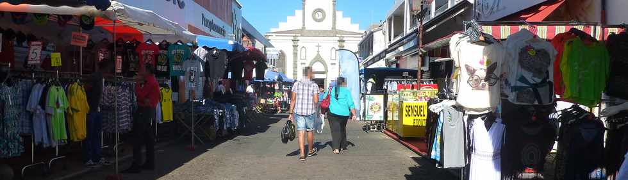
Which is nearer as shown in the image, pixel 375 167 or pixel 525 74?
pixel 525 74

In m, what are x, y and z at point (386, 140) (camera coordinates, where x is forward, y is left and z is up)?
(13.00, -1.90, -1.33)

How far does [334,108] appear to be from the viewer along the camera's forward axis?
1060cm

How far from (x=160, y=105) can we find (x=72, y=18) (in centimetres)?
249

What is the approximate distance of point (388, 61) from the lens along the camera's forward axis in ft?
108

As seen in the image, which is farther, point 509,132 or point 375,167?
point 375,167

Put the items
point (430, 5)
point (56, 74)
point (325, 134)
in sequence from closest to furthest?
point (56, 74) < point (325, 134) < point (430, 5)

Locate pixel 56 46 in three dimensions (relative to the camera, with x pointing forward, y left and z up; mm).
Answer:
(9469, 4907, 831)

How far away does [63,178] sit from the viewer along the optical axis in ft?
23.0

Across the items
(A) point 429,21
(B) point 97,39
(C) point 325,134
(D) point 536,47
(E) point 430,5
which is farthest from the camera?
(E) point 430,5

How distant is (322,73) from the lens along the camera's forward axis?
2485 inches

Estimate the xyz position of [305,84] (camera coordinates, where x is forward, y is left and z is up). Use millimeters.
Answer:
(9461, 153, 98)

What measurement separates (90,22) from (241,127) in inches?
292

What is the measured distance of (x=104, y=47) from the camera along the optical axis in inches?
400

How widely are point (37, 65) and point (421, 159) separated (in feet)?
22.4

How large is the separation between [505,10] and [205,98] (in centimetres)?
866

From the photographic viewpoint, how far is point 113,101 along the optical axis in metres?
8.88

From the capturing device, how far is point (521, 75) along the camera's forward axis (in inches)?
210

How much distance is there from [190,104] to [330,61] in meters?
50.8

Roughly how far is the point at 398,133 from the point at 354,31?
2216 inches

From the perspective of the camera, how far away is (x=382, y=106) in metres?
15.8

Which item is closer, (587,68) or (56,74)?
(587,68)

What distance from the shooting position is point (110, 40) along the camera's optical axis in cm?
1126
